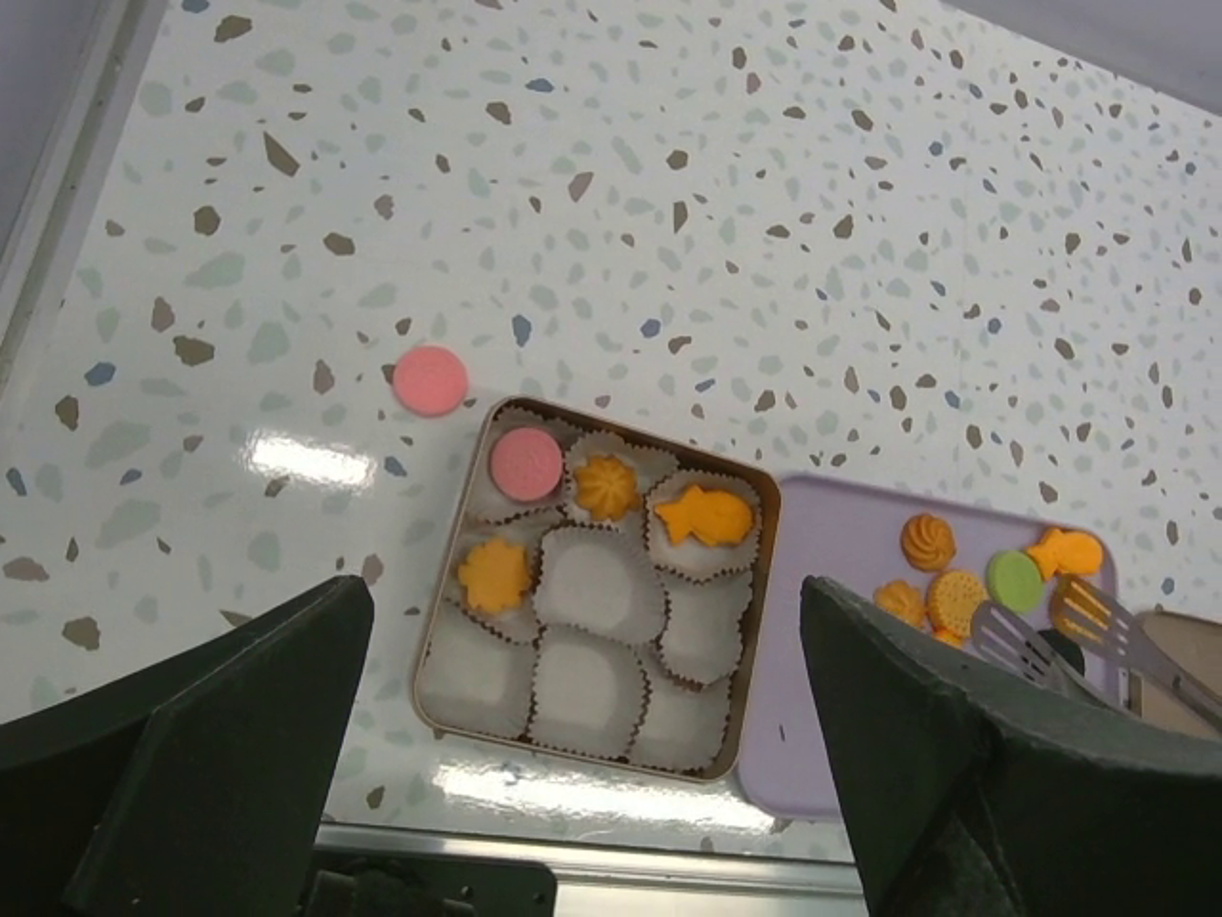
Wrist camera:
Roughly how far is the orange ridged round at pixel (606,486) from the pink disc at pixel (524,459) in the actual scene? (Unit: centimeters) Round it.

5 cm.

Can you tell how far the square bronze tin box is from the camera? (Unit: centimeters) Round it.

43 cm.

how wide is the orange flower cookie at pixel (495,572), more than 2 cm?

Yes.

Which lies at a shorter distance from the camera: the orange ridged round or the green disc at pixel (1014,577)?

The orange ridged round.

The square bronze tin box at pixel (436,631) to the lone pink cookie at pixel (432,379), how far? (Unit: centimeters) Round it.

15 cm.

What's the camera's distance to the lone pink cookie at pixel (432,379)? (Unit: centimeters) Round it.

46 cm.

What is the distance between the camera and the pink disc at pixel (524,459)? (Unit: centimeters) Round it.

45 cm.

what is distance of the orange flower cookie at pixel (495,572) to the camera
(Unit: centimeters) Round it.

43 cm.

